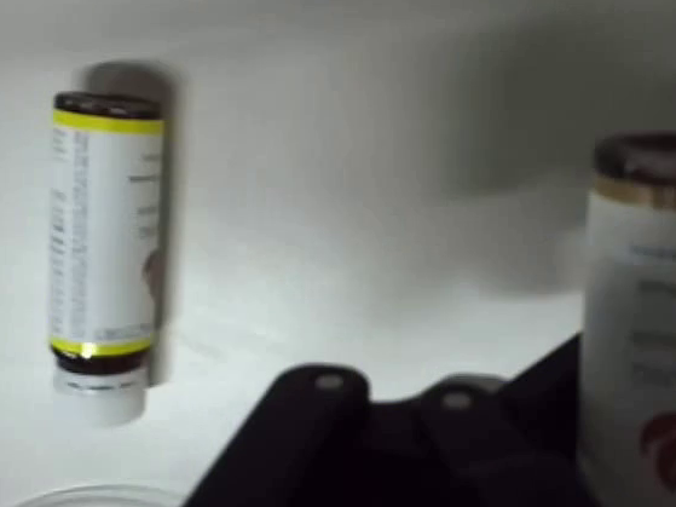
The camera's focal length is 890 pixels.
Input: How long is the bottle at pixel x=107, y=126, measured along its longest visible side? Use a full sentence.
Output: The maximum extent of the bottle at pixel x=107, y=126 is roughly 8.1 cm.
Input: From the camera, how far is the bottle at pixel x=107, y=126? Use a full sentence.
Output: The z-distance from the camera to the bottle at pixel x=107, y=126 is 20.0 cm.
